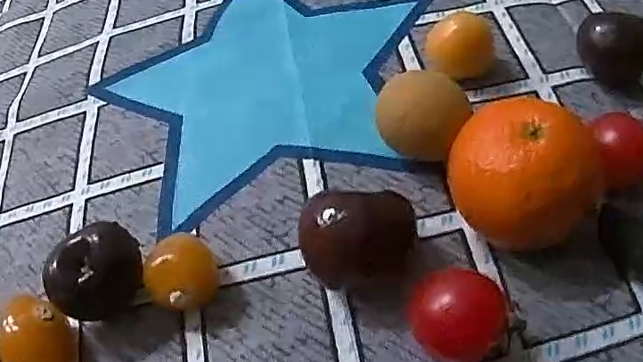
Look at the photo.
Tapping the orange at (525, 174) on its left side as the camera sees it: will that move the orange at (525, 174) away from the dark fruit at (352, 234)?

yes

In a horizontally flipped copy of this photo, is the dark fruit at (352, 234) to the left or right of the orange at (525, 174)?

right

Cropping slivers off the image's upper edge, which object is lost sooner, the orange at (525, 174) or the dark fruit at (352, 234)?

the orange

